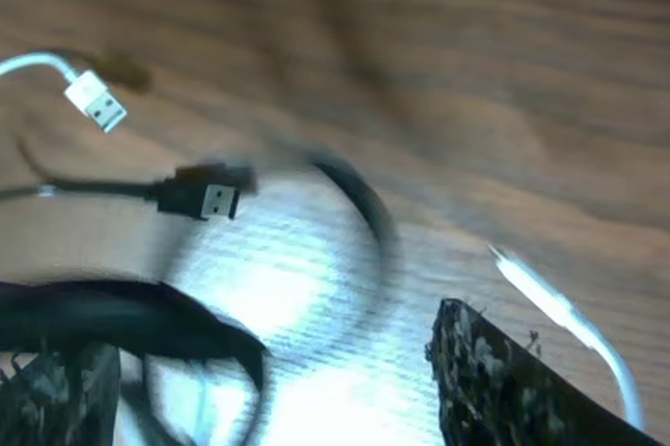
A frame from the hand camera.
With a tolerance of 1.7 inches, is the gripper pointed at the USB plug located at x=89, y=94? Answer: No.
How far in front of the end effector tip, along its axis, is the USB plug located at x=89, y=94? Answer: 150 millimeters.
